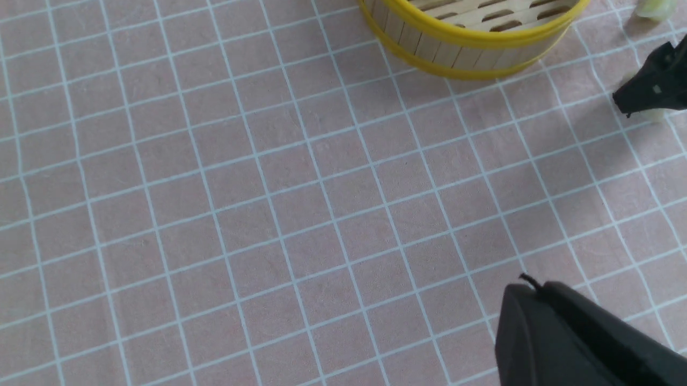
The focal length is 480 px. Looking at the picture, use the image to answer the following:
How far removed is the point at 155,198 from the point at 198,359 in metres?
0.14

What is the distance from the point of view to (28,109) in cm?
43.1

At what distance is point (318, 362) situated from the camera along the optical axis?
391 mm

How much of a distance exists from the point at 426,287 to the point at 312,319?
10.1 cm

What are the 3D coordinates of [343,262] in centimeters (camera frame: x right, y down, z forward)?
(-0.3, 5.4, 41.4)

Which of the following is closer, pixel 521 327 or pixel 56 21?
pixel 521 327

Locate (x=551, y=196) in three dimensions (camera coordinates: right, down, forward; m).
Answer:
(0.187, -0.003, 0.444)

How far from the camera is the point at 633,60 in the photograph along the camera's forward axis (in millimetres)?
488

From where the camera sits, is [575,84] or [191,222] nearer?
[191,222]

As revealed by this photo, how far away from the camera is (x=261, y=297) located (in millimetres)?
401

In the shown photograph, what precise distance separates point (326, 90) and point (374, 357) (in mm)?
242

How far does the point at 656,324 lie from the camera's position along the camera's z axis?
419 millimetres

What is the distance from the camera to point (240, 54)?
45.9 centimetres

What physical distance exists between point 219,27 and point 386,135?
0.19 metres

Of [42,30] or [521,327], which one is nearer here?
[521,327]

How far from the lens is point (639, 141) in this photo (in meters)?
0.47

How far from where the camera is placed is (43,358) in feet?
1.24
